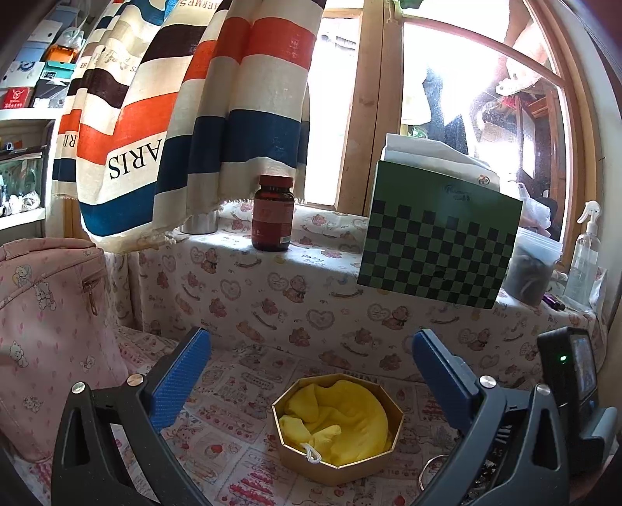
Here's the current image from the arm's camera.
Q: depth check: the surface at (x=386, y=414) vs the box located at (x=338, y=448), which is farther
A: the surface at (x=386, y=414)
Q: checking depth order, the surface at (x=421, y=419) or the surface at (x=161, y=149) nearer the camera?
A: the surface at (x=421, y=419)
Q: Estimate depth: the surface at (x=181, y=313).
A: 37.0 centimetres
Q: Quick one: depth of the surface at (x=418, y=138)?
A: 24.9 centimetres
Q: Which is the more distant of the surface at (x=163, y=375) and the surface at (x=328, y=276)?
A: the surface at (x=328, y=276)
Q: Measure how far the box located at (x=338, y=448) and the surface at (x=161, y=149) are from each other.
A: 45.8 centimetres
